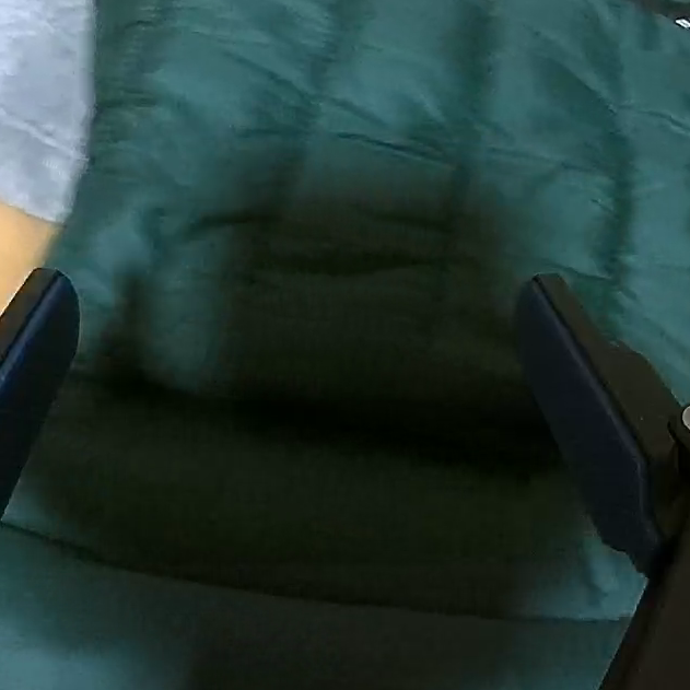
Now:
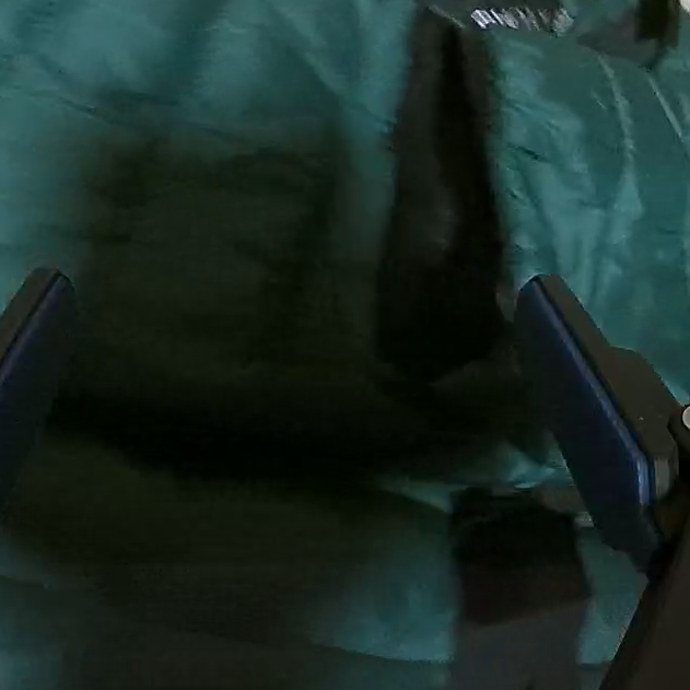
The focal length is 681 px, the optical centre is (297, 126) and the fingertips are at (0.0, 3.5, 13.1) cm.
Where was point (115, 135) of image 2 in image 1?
[421, 165]
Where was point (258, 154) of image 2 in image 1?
[558, 165]
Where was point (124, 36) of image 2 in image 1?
[415, 74]
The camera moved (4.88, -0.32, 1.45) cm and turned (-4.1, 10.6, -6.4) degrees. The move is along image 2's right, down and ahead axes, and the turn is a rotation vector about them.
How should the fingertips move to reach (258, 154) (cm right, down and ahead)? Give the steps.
In image 1: (558, 165)
Lens distortion: large, but it mostly cancels out here
With the camera's turn undone = (558, 165) rotated by (4.1, -10.6, 6.4) degrees = (418, 136)
Parallax in x = 418 - 258 = 160 px
Pixels from centre = 418 - 297 = 121 px
Depth = (focal length × move right - pixels from centre × move ahead) / parallax = (681 × 4.88 - 121 × 1.45) / 160 = (3323.28 - 175.45) / 160 = 3147.83 / 160 = 19.7 cm
Right of the camera = (x - centre x) × depth / focal length = (258 - 297) × 19.7 / 681 = -1.1 cm
Down from the camera = (y - centre y) × depth / focal length = (154 - 126) × 19.7 / 681 = 0.8 cm
Offset = (right, down, depth) - fingertips = (-1.1, 0.8, 19.7) - (0.0, 3.5, 13.1) = (-1.1, -2.7, 6.6) cm
Between the fingers? no
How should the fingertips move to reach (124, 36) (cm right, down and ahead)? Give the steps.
In image 1: (415, 74)
Lens distortion: small
With the camera's turn undone = (415, 74) rotated by (4.1, -10.6, 6.4) degrees = (296, 32)
Parallax in x = 296 - 124 = 172 px
Pixels from centre = 296 - 297 = -1 px
Depth = (focal length × move right - pixels from centre × move ahead) / parallax = (681 × 4.88 - (-1) × 1.45) / 172 = (3323.28 - (-1.45)) / 172 = 3324.73 / 172 = 19.3 cm
Right of the camera ≈ -5.1 cm
Down from the camera ≈ -2.6 cm
Offset = (right, down, depth) - fingertips = (-5.1, -2.6, 19.3) - (0.0, 3.5, 13.1) = (-5.1, -6.1, 6.2) cm
Between the fingers? no
